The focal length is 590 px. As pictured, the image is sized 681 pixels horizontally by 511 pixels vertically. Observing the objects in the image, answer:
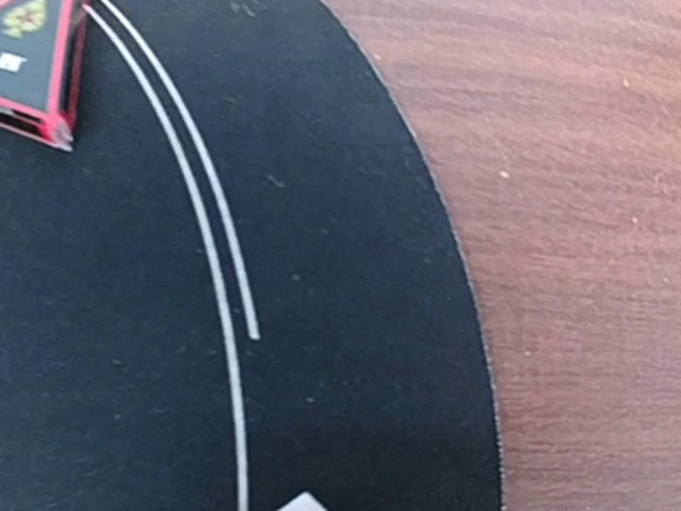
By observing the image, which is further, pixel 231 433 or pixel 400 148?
pixel 400 148

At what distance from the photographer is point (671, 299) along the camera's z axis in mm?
129

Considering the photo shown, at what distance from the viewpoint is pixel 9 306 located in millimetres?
111

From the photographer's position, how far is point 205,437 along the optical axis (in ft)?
0.347

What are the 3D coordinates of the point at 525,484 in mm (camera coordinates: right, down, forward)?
(38, 46, 110)

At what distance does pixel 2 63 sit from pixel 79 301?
6.7 centimetres

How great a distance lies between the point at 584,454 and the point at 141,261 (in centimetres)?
10.2

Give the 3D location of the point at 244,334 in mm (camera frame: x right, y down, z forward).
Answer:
(-19, 15, 114)

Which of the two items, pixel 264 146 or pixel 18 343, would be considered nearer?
pixel 18 343

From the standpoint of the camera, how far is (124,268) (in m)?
0.116

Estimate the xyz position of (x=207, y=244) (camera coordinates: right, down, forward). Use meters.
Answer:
(-0.027, -0.003, 0.120)

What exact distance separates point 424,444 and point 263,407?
32 millimetres

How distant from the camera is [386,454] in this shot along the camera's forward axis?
0.108 metres

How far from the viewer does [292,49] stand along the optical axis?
14.1cm

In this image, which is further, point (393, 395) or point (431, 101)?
point (431, 101)

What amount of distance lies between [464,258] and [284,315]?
1.62 inches

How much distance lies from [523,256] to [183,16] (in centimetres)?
10.4

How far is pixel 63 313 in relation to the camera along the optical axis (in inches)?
4.39

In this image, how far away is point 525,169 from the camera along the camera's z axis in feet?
0.452

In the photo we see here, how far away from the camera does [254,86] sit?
0.446ft
